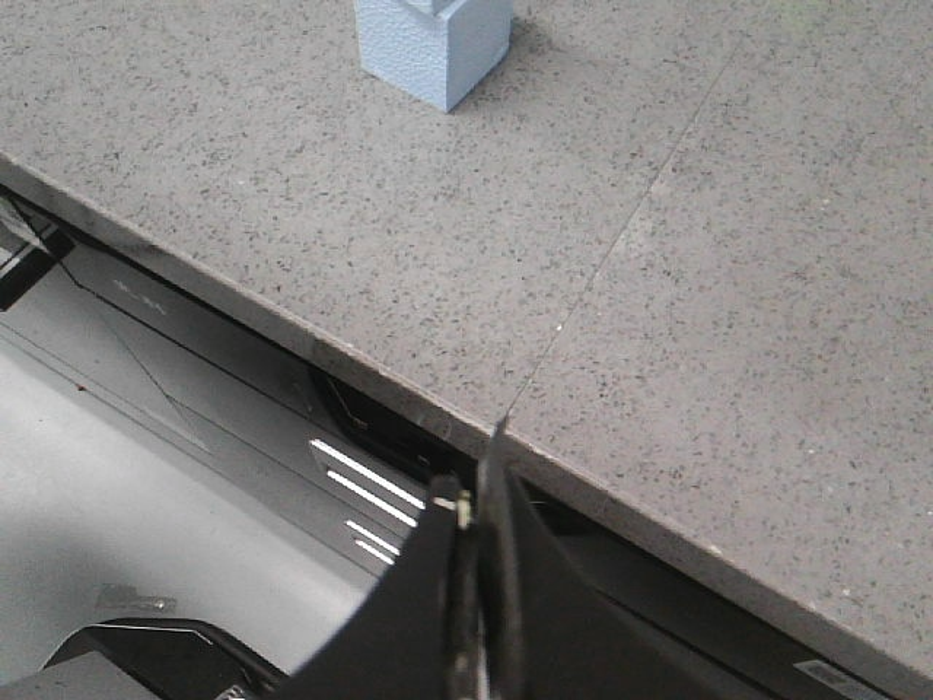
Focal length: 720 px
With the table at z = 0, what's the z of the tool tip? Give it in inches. 6 in.
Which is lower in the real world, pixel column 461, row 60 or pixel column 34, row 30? Pixel column 34, row 30.
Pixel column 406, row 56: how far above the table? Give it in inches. 1 in.
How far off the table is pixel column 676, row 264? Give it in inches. 0 in.
